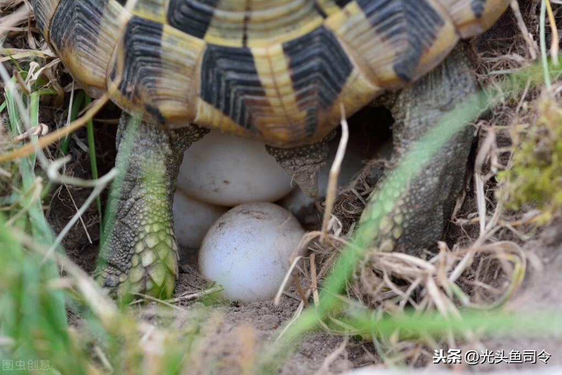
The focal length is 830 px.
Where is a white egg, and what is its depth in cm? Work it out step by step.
Position in the image: (231, 172)
Edges: (182, 164), (290, 180)
Apparent span = sqrt((290 - 182)^2 + (180 - 164)^2) = 109 px
Real span ≈ 3.2 cm
Distance = focal length * real span / apparent span = 830 * 3.2 / 109 = 24.4 cm
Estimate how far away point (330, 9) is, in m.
0.204
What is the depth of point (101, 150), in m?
0.267
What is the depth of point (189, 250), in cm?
26.3
